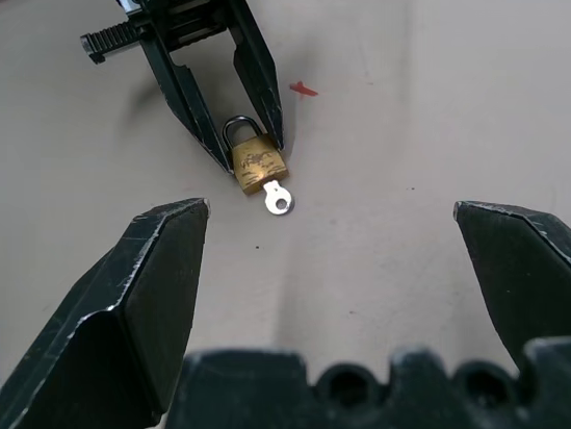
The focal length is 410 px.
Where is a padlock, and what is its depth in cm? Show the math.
Location: (259, 166)
Opposite edges: (236, 176), (279, 155)
Size in the image = √((279 - 236)² + (176 - 155)²) = 48 px
Physical size ≈ 2.2 cm
Depth = focal length × physical size / size in the image = 410 × 2.2 / 48 = 18.8 cm
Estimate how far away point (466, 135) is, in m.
0.19
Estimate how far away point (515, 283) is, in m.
0.08
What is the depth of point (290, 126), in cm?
19.9
